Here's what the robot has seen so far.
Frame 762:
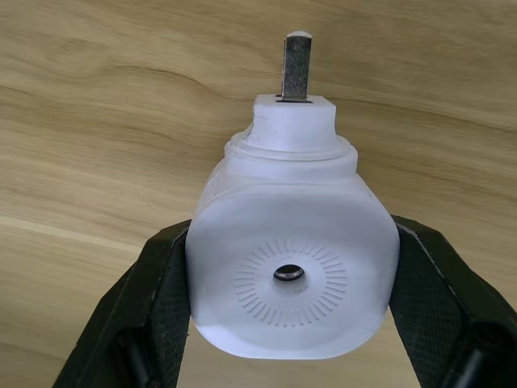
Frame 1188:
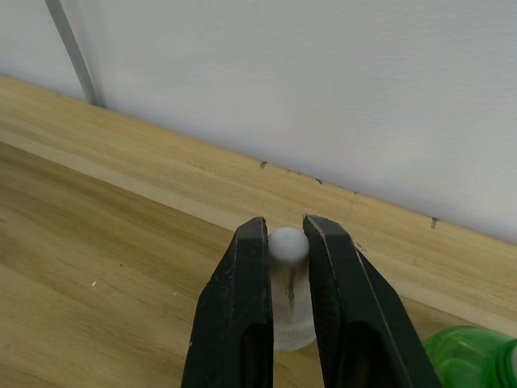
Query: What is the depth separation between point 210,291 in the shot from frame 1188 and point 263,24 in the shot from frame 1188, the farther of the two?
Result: Around 0.166 metres deeper.
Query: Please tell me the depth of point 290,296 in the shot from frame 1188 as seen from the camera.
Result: 0.095 metres from the camera.
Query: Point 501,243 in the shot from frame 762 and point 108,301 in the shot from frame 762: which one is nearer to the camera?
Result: Point 108,301 in the shot from frame 762, it seems.
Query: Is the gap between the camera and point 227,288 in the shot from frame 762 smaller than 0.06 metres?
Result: nope
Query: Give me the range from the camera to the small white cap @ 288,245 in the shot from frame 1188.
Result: 0.085 metres, roughly.
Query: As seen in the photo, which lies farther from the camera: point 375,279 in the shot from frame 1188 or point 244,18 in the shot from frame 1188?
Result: My answer is point 244,18 in the shot from frame 1188.
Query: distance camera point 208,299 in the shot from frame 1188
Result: 0.066 metres.
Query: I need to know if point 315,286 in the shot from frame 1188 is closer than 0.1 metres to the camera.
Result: yep
